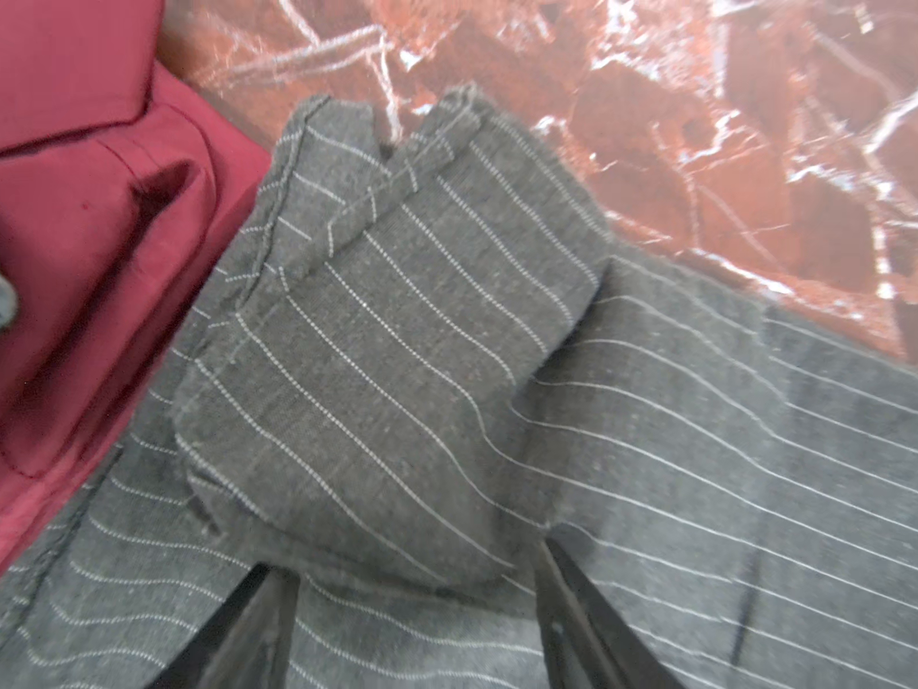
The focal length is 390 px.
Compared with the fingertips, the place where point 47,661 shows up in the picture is lower.
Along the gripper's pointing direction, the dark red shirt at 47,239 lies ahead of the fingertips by 3.8 cm.
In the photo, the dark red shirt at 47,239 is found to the left of the gripper.
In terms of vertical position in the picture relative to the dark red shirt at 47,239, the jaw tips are further down.
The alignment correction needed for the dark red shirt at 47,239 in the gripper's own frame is 9.3 cm to the left and 6.6 cm up.
